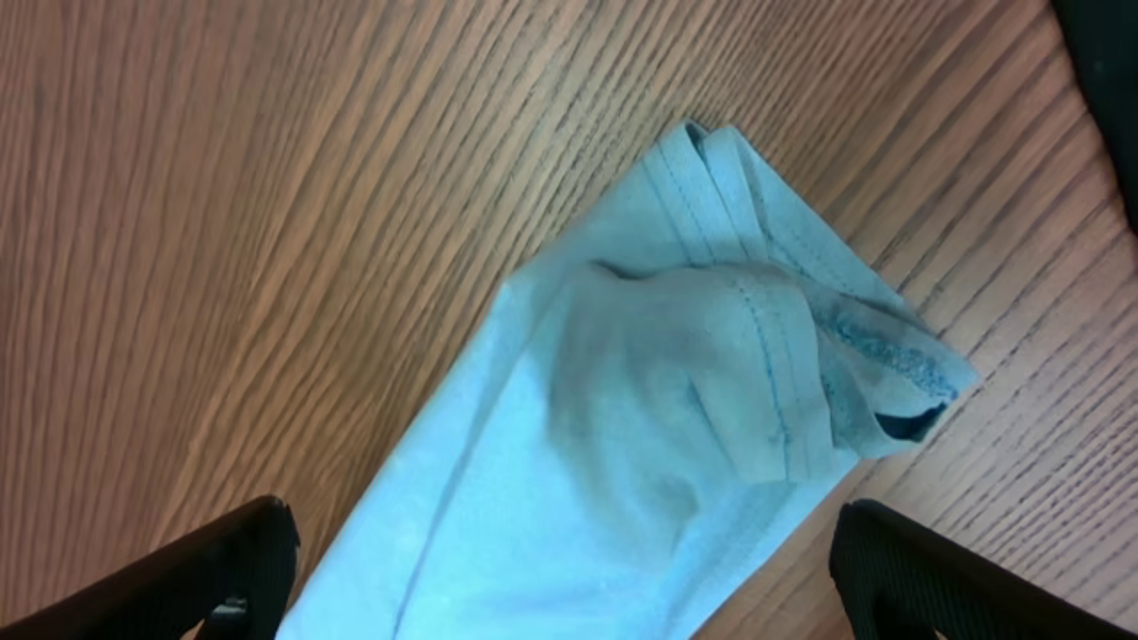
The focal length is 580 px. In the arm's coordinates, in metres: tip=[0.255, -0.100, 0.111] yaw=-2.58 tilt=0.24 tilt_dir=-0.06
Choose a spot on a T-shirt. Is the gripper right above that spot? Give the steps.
T-shirt: at (713, 372)
Spot straight below the gripper: (618, 361)
Offset right in the image ~ 0.027 m
Offset up in the image ~ 0.002 m
Image right, in the arm's axes = (cos(yaw), sin(yaw)) = (cos(-2.58), sin(-2.58)) = (-0.846, -0.533)
Image up, in the arm's axes = (-sin(yaw), cos(yaw)) = (0.533, -0.846)
Move = offset right * image right + offset up * image up = 0.027 * (-0.846, -0.533) + 0.002 * (0.533, -0.846) = (-0.022, -0.016) m
New position = tip + move = (0.255, -0.100) + (-0.022, -0.016) = (0.233, -0.116) m
Length of the move = sqrt((-0.022)**2 + (-0.016)**2) = 0.027 m
Lined up (within 0.02 m)? 0.027 >= 0.02, so no
